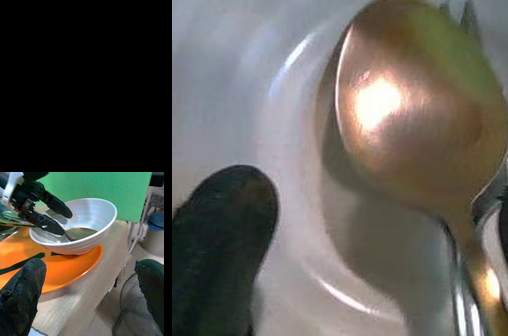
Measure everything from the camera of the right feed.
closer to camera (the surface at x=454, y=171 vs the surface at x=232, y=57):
the surface at x=454, y=171
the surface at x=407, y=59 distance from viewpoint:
12.3 centimeters
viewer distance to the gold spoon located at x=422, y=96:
12.3 centimeters
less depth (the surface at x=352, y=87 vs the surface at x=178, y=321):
the surface at x=178, y=321
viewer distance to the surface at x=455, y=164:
11.8 centimeters
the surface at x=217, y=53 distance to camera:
14.3 centimeters
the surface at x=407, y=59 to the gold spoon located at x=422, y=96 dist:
1.0 centimeters
